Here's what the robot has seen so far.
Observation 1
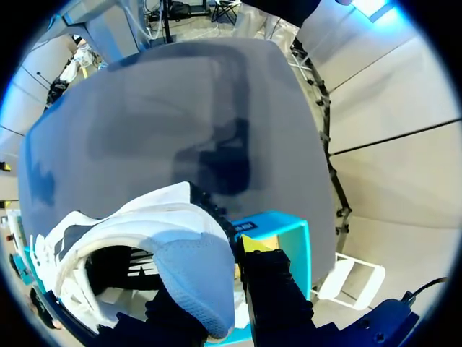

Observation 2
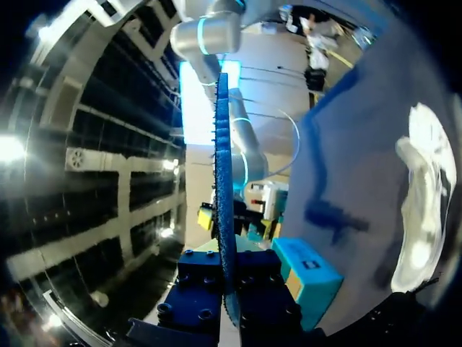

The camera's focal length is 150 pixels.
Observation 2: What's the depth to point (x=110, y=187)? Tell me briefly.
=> From where the picture was taken, point (x=110, y=187) is about 3073 mm away.
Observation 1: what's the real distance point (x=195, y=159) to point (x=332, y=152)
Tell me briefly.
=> The direct distance between point (x=195, y=159) and point (x=332, y=152) works out to 1296 mm.
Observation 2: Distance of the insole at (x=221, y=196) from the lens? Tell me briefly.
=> Along the camera's viewing axis, the insole at (x=221, y=196) is 76 mm out.
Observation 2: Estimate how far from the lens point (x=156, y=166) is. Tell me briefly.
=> From where the picture was taken, point (x=156, y=166) is about 4894 mm away.
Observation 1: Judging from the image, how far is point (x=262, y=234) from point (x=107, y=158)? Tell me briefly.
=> The estimated distance from point (x=107, y=158) to point (x=262, y=234) is 434 mm.
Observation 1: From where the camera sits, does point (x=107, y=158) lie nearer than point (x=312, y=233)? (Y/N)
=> Y
